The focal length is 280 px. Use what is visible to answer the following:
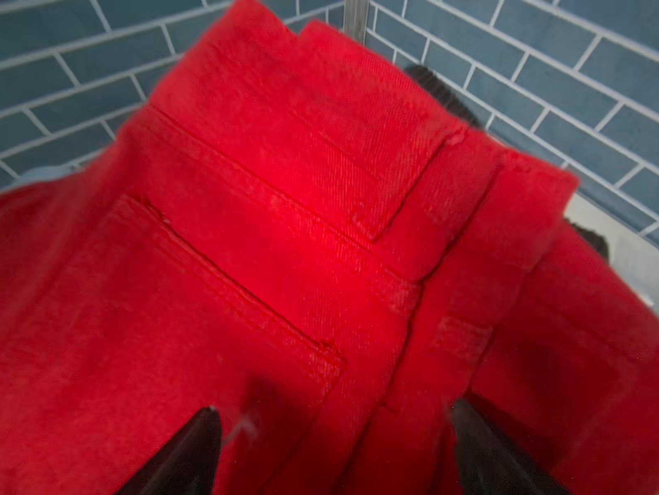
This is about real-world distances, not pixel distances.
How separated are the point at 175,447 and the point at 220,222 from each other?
0.244 ft

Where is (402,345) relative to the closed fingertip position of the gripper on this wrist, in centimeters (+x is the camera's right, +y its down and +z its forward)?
(2.6, -2.0, 0.7)

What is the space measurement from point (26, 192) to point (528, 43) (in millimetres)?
523

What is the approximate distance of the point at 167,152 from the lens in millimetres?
125

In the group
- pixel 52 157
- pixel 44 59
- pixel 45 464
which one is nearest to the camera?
pixel 45 464

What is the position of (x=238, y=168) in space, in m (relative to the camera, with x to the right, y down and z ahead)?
(-0.040, -0.032, 0.122)

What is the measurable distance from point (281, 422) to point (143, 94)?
1.543ft

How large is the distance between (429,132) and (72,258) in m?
0.15

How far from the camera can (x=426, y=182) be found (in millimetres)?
116

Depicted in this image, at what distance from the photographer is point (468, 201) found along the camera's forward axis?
11.3 cm

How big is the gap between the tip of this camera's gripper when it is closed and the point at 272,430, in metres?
0.02

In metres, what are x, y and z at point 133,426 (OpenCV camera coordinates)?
(-0.070, 0.059, 0.096)

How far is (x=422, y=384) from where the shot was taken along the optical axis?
0.10 meters

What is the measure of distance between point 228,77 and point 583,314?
171mm

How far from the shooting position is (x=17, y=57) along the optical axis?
0.30 metres

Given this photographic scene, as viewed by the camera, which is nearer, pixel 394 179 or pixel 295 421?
pixel 295 421

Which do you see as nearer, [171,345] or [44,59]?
[171,345]

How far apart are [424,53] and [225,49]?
471mm

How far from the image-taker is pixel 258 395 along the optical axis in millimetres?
98

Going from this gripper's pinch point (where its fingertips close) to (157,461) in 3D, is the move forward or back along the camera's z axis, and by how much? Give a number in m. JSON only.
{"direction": "back", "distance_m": 0.026}

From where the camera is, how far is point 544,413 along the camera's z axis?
0.09m

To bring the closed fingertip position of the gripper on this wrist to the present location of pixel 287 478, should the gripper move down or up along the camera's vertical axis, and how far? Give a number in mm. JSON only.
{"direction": "down", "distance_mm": 19}

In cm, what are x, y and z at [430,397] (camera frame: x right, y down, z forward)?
(3.6, 4.9, 9.6)

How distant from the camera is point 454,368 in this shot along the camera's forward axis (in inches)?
3.82

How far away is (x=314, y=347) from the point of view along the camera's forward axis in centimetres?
9.9

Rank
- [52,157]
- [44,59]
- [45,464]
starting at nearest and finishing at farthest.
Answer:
[45,464] → [44,59] → [52,157]

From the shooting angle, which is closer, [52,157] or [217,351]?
[217,351]
